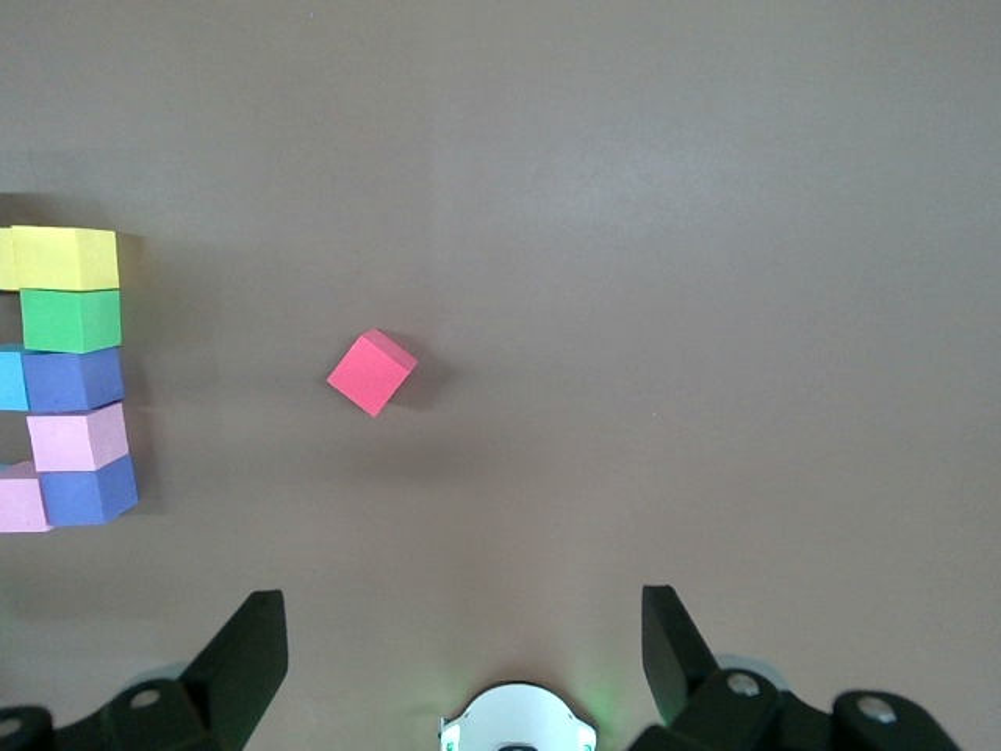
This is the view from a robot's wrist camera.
> If this image were shown on a transparent display and viewed from its back, is the green block near <64, 321> to the left or right of the pink block near <373, 368>?
right
> Two claims: the pink block near <373, 368> is to the left of the purple block near <99, 496>, or the pink block near <373, 368> is to the right of the purple block near <99, 496>, from the camera's view. Which direction appears in the false claim: right or left?
left
> If I poke the purple block near <99, 496> on its right side, will it slide toward the centre of the photo?
no
> Sorting detections by x descending, would the green block near <64, 321> come before or after an object sitting exactly at the image centre?
after
